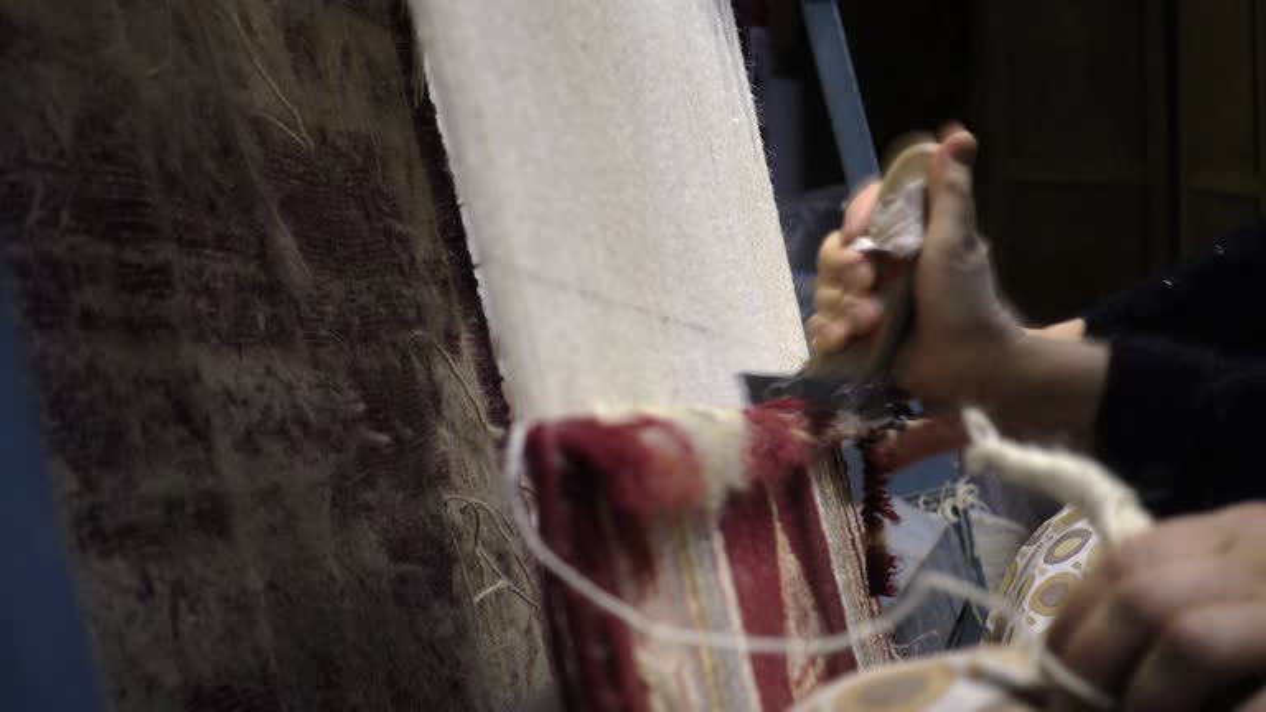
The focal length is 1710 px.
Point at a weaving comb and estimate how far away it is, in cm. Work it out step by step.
Location: (894, 290)
Opposite edges: (831, 409), (930, 142)
Apparent size = sqrt((930 - 831)**2 + (409 - 142)**2) = 285 px
Real size ~ 16.0 cm
Depth = focal length * real size / apparent size = 1710 * 16.0 / 285 = 96.0 cm
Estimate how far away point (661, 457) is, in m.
0.744
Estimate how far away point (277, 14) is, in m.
1.098
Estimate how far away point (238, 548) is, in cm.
99.6
